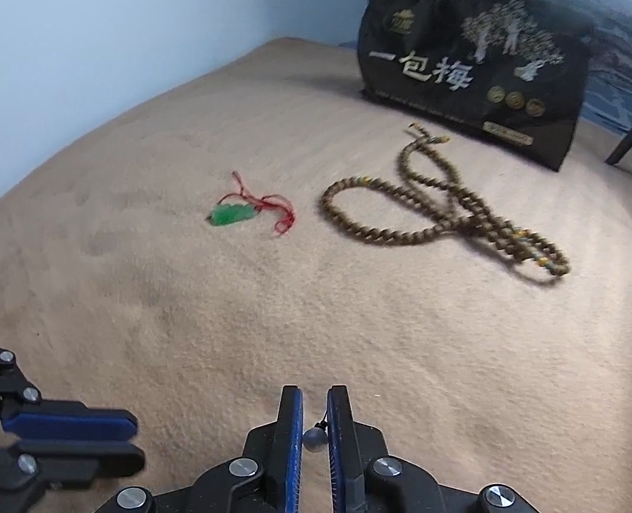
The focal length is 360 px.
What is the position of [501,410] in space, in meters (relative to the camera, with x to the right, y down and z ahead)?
(0.080, 0.064, 0.131)

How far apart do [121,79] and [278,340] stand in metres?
0.462

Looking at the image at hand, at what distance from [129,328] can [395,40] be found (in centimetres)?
35.2

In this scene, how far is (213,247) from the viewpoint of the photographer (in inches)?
8.53

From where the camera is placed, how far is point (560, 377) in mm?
138

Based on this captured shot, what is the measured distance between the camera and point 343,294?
7.22 inches

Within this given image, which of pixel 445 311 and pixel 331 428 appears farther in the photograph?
pixel 445 311

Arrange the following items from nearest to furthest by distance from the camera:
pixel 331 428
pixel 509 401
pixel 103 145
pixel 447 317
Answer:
pixel 331 428 → pixel 509 401 → pixel 447 317 → pixel 103 145

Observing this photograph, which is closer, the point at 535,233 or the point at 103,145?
the point at 535,233

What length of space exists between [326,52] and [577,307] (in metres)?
0.532

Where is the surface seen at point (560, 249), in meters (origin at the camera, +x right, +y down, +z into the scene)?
(0.159, -0.009, 0.199)

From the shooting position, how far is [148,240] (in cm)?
22.8

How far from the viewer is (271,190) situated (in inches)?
10.05

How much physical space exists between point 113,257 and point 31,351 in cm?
8.6

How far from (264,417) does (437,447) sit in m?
0.072

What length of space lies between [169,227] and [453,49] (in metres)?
0.297

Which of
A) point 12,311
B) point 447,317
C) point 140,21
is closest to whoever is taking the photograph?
point 447,317

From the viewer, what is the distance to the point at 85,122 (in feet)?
1.322

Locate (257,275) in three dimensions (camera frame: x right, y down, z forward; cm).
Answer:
(-3.2, 1.0, 19.7)

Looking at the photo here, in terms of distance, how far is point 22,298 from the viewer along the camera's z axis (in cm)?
20.3

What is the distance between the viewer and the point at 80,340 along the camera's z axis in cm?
17.4

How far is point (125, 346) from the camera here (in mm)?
170
